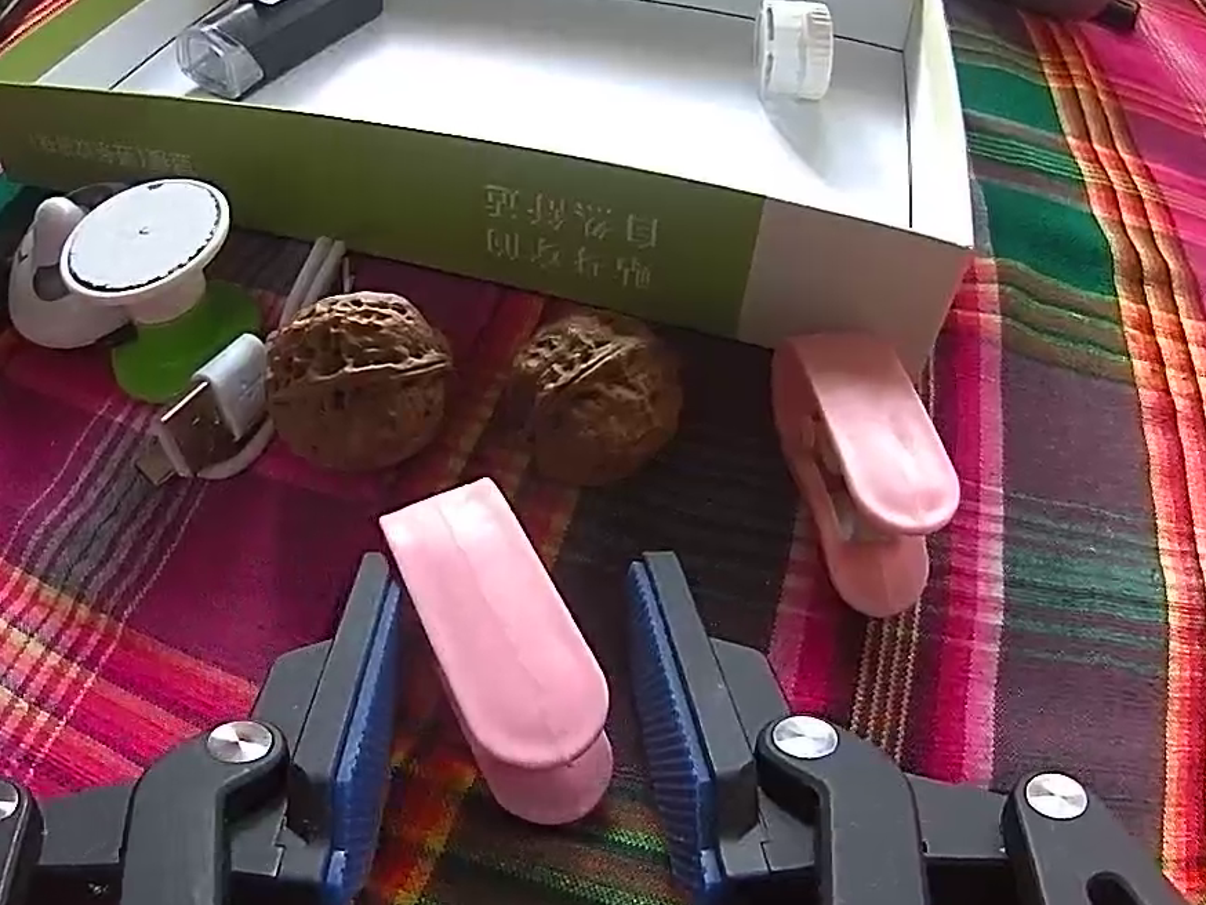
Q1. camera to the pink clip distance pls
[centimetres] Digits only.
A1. 10.0

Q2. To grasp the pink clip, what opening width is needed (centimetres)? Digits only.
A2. 1.8

